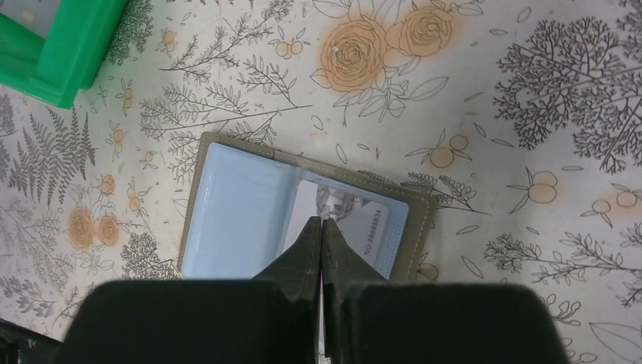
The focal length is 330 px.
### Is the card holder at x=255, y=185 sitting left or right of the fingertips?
left

